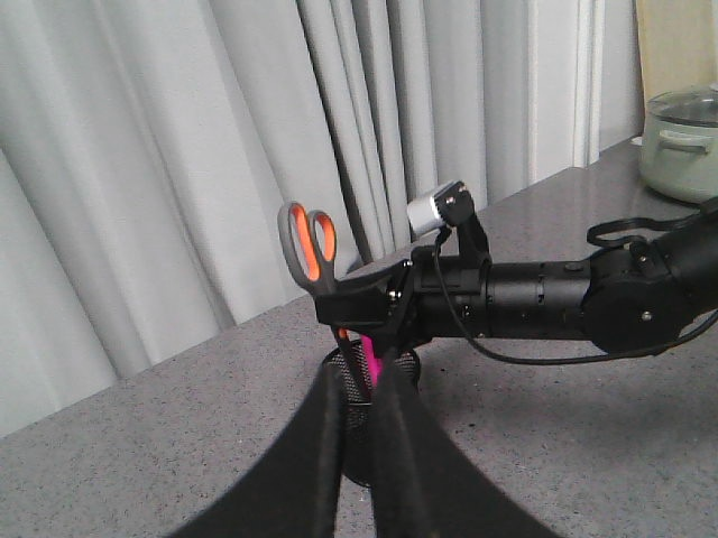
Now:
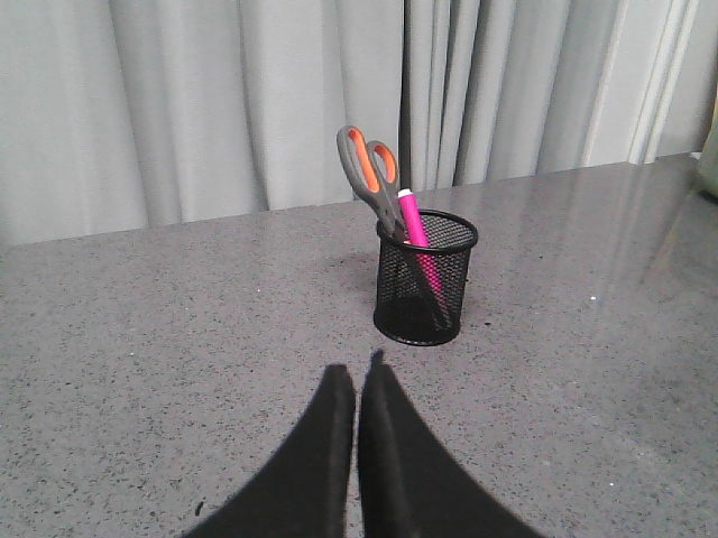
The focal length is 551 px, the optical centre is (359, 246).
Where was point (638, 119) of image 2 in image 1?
[574, 123]
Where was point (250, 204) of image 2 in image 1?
[214, 323]
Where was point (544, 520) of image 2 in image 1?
out of view
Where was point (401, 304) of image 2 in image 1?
hidden
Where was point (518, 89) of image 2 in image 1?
[451, 132]
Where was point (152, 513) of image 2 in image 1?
out of view
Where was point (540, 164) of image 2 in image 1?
[490, 192]
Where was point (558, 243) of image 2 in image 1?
hidden
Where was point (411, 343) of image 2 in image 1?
hidden
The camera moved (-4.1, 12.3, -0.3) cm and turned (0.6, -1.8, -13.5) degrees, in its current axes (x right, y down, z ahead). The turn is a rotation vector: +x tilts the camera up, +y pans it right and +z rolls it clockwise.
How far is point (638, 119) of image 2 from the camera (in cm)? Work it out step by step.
In image 1: (574, 123)
Lens distortion: small
Corrected for the turn = (574, 123) rotated by (-0.6, 1.8, 13.5) degrees = (616, 184)
Disparity in y = 184 - 119 = 65 px
Pixels from centre = 184 - 246 = -62 px
Depth = (focal length * move down - pixels from centre * move ahead) / disparity = (551 * 12.3 - (-62) * (-0.3)) / 65 = (6777.3 - 18.6) / 65 = 6758.7 / 65 = 104.0 cm
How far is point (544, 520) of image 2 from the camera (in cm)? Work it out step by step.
In image 1: out of view, so can't triangulate
Depth by eye: about 33.3 cm
